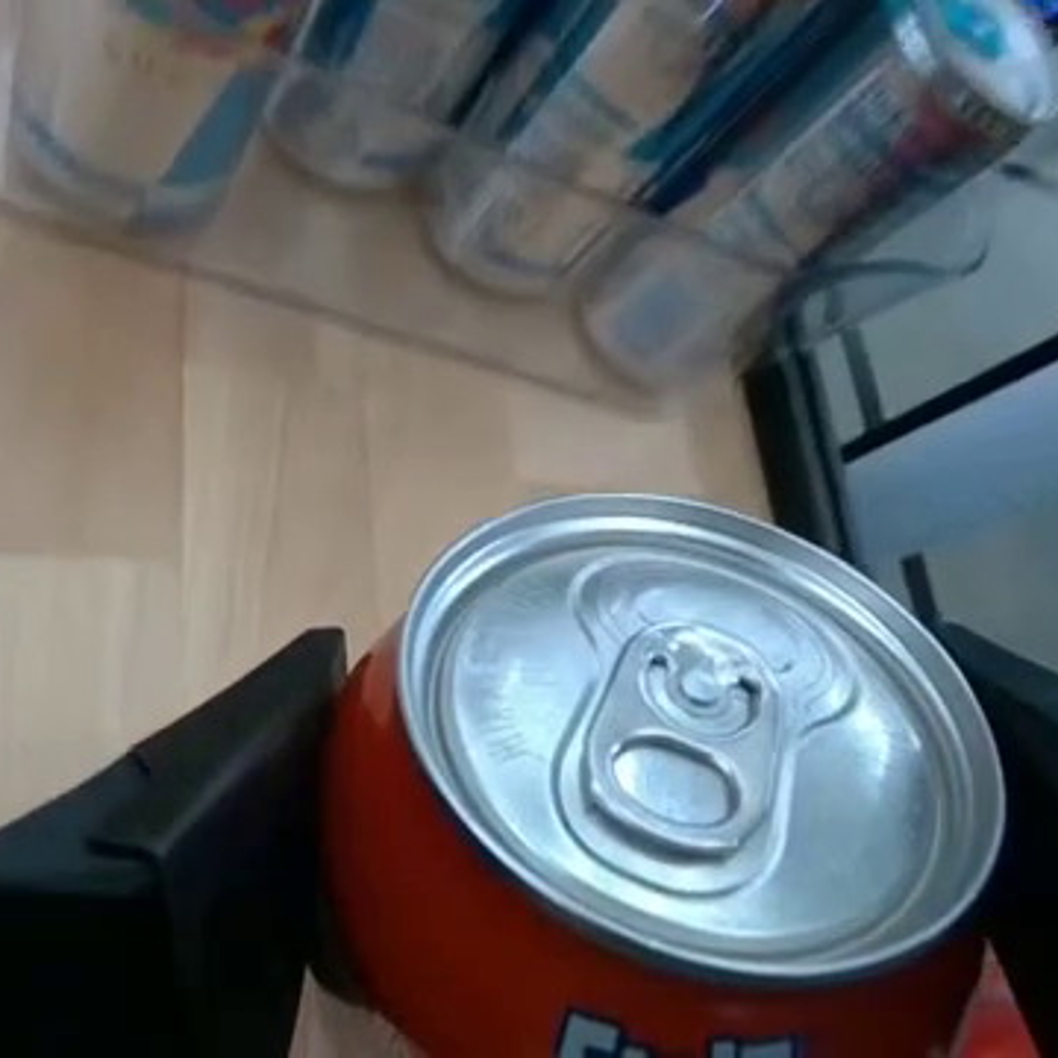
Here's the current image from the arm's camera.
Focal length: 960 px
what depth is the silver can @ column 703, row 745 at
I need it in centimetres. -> 7.9 cm.
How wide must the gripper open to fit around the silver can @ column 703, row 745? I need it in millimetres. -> 51 mm.
